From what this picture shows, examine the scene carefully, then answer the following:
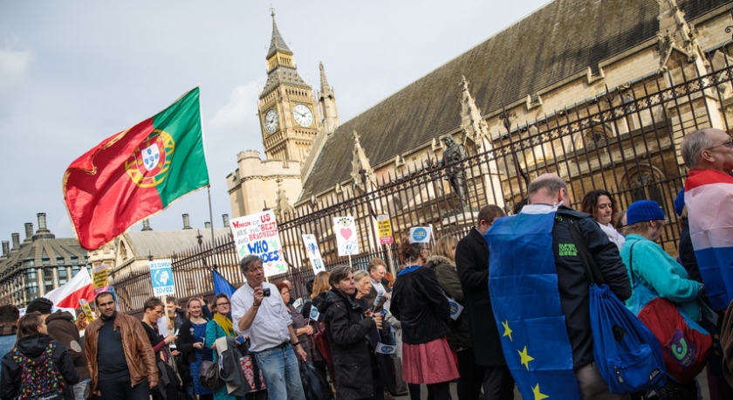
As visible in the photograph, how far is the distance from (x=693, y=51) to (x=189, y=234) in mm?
53336

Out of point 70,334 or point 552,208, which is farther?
point 70,334

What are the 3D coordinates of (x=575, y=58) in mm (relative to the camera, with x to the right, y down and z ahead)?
(8420, -5678, 22641)

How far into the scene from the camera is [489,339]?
4.08 m

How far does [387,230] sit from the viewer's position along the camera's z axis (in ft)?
32.4

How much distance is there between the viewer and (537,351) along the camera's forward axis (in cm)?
300

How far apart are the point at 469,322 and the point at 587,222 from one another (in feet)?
5.29

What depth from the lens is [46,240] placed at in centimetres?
7775

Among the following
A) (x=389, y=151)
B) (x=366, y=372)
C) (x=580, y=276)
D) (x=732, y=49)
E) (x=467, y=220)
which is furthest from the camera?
(x=389, y=151)

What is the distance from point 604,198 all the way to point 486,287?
1.26 m

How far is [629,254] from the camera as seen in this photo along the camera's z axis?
3.46m

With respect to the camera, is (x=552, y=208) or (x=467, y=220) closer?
(x=552, y=208)

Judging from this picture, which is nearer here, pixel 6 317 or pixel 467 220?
pixel 6 317

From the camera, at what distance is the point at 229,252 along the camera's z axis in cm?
1366

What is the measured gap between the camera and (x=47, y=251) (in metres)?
75.6

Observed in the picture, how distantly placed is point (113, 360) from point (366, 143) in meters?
29.3

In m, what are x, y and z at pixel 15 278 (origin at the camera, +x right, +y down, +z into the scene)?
(-46.68, 10.38, 74.69)

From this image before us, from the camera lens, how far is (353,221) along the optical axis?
10.9 m

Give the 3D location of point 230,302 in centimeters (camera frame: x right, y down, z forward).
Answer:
(-137, 103, 567)

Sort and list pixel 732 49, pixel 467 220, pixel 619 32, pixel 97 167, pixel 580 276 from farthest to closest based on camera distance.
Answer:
pixel 619 32
pixel 732 49
pixel 467 220
pixel 97 167
pixel 580 276

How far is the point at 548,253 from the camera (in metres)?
2.94

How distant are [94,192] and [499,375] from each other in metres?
7.04

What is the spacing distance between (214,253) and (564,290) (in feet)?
30.6
